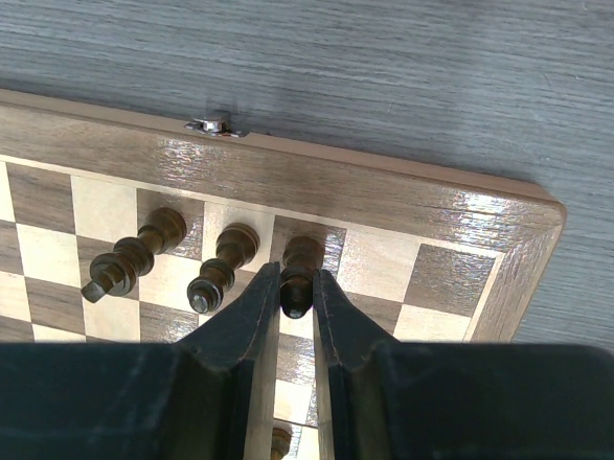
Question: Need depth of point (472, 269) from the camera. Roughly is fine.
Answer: approximately 17 centimetres

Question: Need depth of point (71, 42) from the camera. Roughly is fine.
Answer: approximately 18 centimetres

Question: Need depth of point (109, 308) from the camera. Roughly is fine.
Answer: approximately 20 centimetres

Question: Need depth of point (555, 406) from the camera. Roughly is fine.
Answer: approximately 3 centimetres

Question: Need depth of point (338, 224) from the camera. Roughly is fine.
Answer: approximately 17 centimetres

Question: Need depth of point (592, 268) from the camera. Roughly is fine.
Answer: approximately 19 centimetres

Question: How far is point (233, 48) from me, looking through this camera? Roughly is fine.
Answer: approximately 17 centimetres

